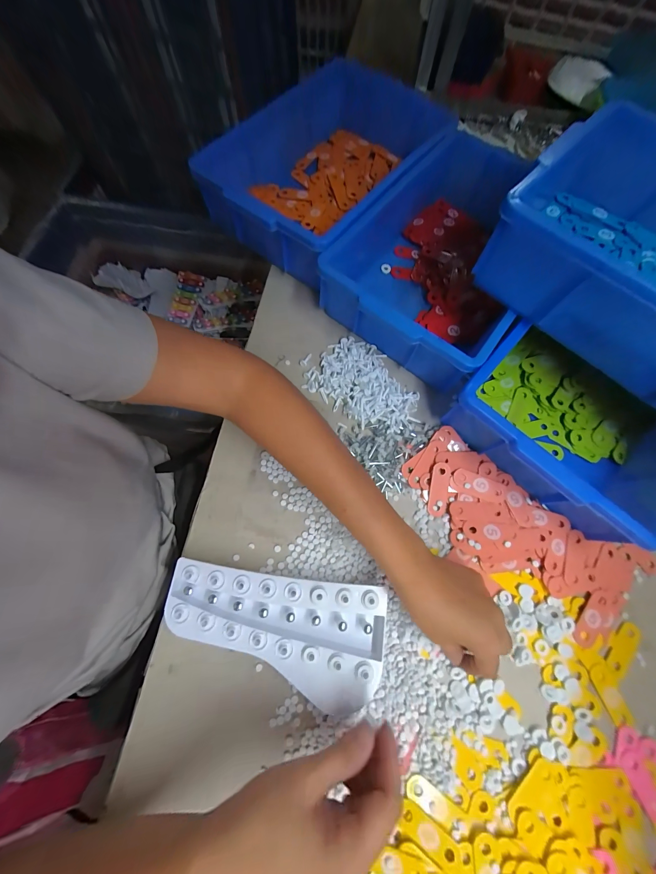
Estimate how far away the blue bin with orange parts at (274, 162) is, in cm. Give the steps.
Edge pixels: (379, 72), (239, 241)
Physical span ~ 33.5 cm
Span in the image = sqrt((379 - 239)**2 + (241 - 72)**2) = 219 px
Focal length ~ 290 px
Depth = focal length * physical span / span in the image = 290 * 33.5 / 219 = 44.4 cm
